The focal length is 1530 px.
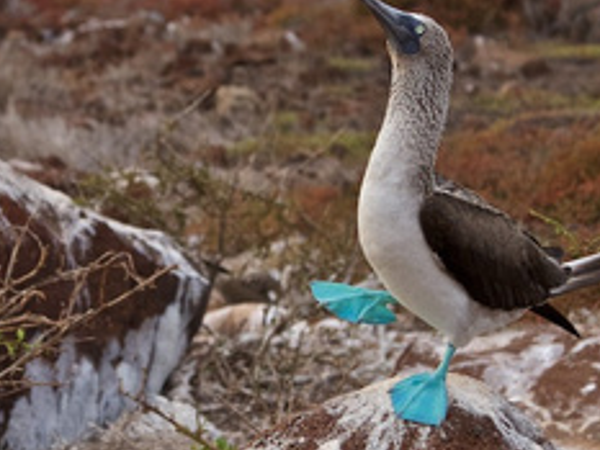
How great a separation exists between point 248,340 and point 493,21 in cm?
1265

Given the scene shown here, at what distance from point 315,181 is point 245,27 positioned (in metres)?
8.14

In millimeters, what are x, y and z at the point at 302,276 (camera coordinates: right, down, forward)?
(10, 218, 6499)

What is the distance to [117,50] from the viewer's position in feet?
54.7

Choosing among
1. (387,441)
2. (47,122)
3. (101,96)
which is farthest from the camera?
(101,96)

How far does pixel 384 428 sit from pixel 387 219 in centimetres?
40

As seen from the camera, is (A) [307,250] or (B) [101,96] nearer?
(A) [307,250]

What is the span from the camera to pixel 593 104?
44.5 ft

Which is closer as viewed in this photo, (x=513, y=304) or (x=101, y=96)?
(x=513, y=304)

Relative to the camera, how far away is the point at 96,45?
17007 mm

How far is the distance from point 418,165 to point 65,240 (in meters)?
2.81

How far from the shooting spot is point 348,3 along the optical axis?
1804cm

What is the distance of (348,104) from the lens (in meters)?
13.9

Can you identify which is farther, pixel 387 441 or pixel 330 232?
pixel 330 232

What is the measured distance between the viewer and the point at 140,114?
13.0 meters

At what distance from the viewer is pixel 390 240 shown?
116 inches

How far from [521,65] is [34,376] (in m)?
10.9

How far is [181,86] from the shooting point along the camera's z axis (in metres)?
14.8

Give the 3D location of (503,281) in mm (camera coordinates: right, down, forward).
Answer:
(408, 113, 3084)

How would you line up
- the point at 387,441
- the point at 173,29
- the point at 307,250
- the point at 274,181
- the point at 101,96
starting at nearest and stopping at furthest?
1. the point at 387,441
2. the point at 307,250
3. the point at 274,181
4. the point at 101,96
5. the point at 173,29

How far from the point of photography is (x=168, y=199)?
23.4ft

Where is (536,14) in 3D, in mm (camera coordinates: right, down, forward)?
(2887, -2577, 18644)

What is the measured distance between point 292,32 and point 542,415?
40.7 feet
